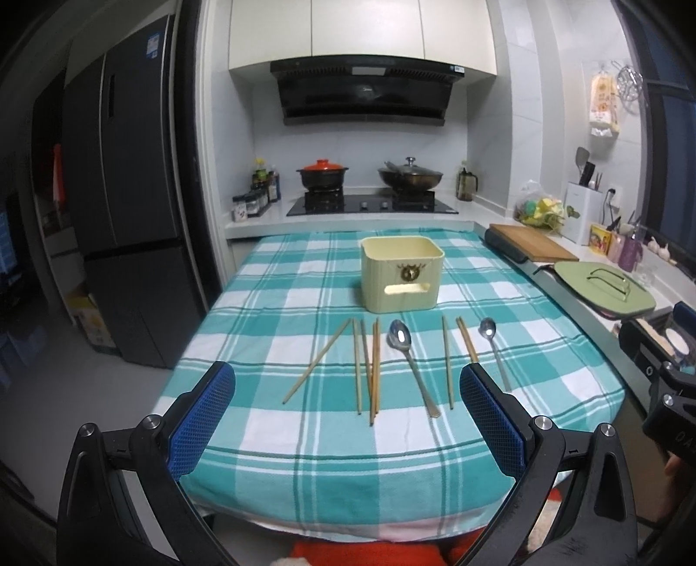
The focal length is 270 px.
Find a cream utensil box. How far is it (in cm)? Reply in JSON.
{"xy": [402, 268], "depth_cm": 51.1}
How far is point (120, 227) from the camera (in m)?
0.912
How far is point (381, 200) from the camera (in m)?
1.311
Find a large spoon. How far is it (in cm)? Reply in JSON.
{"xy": [397, 337], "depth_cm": 46.2}
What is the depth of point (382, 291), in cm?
53.5
